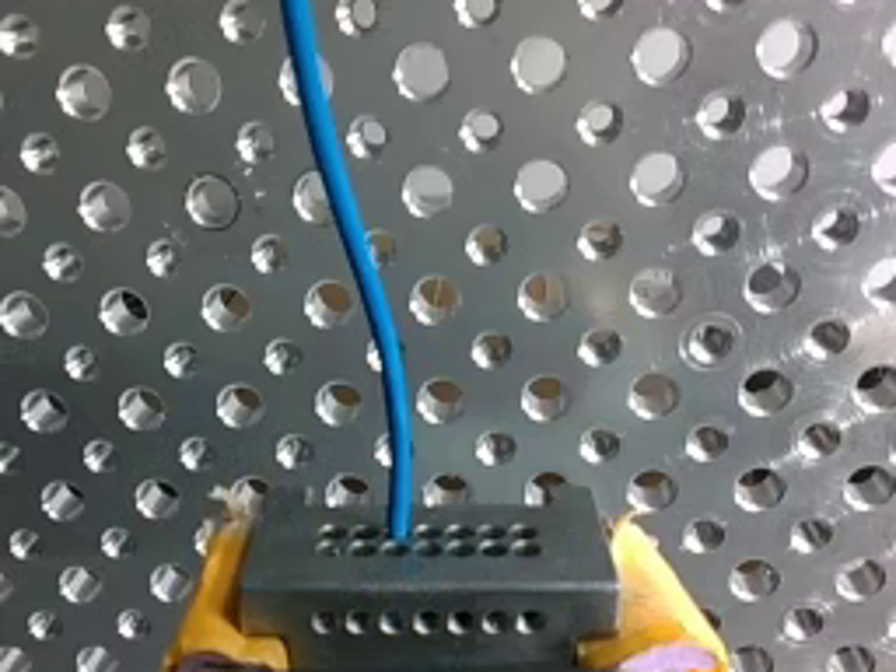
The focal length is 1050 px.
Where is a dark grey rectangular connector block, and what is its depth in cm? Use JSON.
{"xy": [474, 596], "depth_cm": 11.3}
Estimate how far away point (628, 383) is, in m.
0.20
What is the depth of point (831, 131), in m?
0.18
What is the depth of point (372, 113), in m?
0.18
